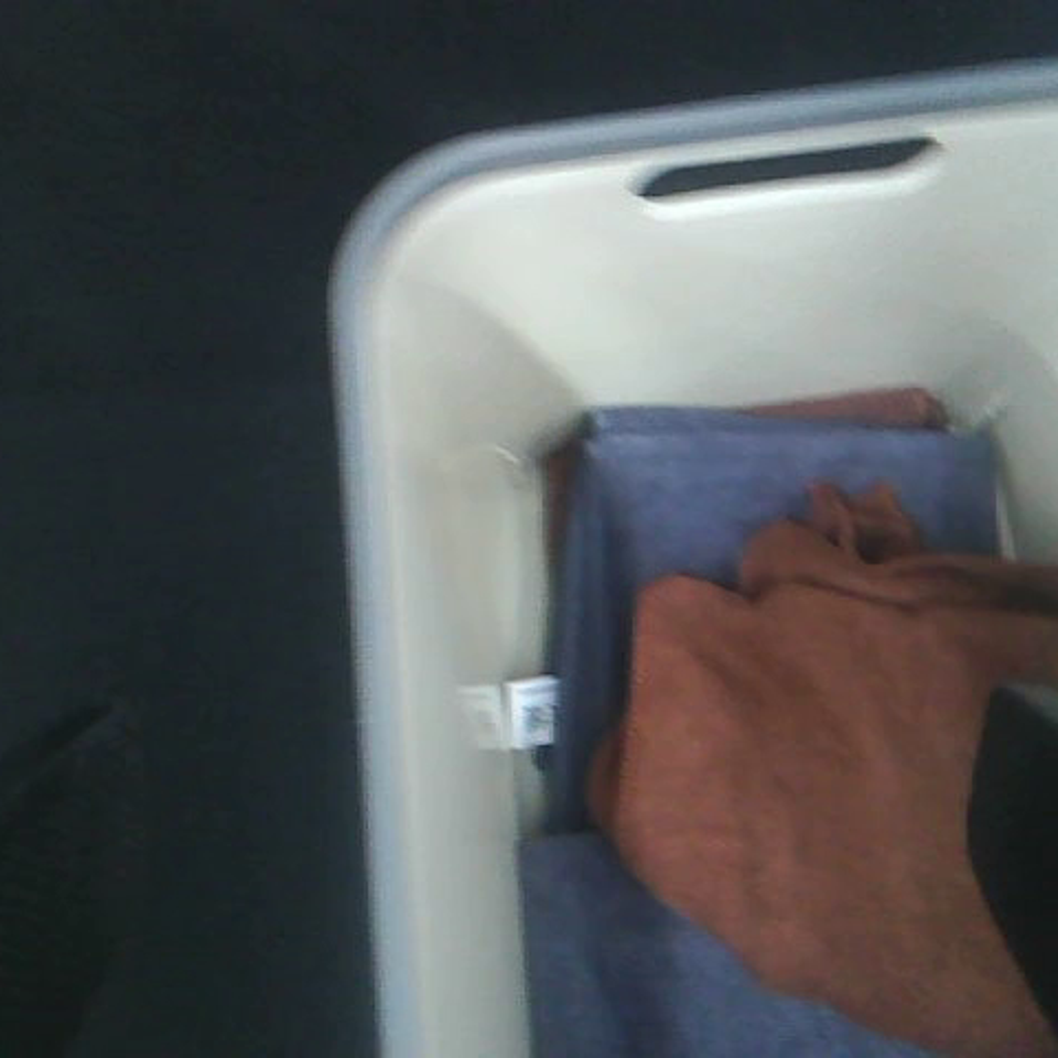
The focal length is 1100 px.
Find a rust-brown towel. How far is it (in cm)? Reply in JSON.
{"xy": [781, 781], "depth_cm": 33.6}
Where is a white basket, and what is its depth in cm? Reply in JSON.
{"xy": [1045, 270], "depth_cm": 31.6}
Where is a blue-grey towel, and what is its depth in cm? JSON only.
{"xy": [629, 981], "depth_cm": 34.9}
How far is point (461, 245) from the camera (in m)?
0.297
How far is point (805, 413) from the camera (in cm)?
40.9
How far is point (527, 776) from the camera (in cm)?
39.0
